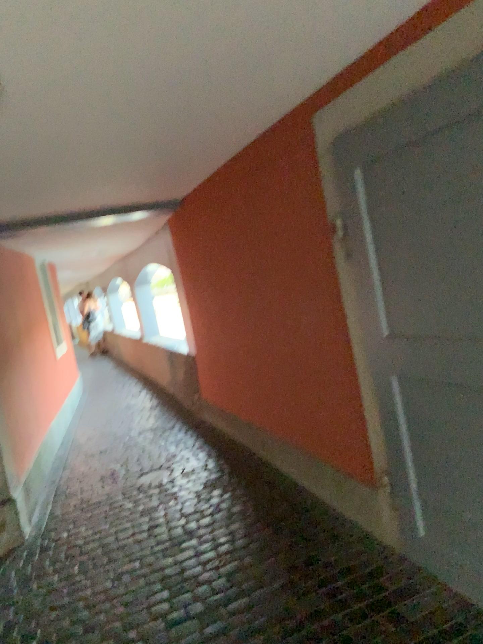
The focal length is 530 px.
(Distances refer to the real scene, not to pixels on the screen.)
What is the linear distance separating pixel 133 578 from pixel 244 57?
7.89 feet

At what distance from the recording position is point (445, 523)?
6.79 feet

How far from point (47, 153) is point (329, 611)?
229 centimetres

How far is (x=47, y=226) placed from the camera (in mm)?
4145

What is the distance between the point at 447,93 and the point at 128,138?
1.38 meters

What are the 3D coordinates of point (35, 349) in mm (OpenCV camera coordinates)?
(-1872, 317, 4875)

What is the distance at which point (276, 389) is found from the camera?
11.2 feet

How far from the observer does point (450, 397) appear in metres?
1.90

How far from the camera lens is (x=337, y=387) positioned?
270cm

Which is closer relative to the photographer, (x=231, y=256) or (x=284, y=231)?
(x=284, y=231)

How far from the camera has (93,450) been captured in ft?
15.8

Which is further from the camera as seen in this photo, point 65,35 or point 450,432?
point 450,432

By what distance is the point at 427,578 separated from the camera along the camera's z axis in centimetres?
221

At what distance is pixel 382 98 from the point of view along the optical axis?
6.34 feet

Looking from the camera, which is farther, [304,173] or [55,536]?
[55,536]

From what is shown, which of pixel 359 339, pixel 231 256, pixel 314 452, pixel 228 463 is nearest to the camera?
pixel 359 339

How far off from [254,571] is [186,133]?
2.09 meters

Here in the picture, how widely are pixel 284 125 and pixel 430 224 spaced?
1.11m

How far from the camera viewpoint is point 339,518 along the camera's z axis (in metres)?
2.86

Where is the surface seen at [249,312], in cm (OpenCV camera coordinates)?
(6, -2, 355)

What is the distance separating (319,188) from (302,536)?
175 centimetres

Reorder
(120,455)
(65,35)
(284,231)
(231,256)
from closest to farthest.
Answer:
(65,35), (284,231), (231,256), (120,455)

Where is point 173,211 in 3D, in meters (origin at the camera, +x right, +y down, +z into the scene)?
(-0.58, -0.91, 4.68)
